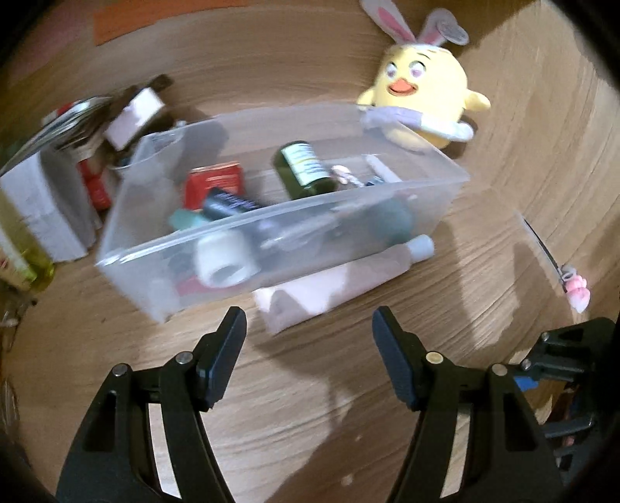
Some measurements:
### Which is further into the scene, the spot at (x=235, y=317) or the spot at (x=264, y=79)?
The spot at (x=264, y=79).

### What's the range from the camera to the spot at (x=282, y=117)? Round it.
The camera is 22 cm from the spot at (x=282, y=117).

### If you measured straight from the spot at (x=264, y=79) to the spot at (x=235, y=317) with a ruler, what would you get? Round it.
Best guess: 32 cm.

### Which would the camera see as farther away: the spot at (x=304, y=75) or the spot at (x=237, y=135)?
The spot at (x=304, y=75) is more distant.

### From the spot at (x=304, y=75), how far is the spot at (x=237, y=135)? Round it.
Close to 17 cm.

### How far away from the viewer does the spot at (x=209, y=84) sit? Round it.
It's 24 cm away.

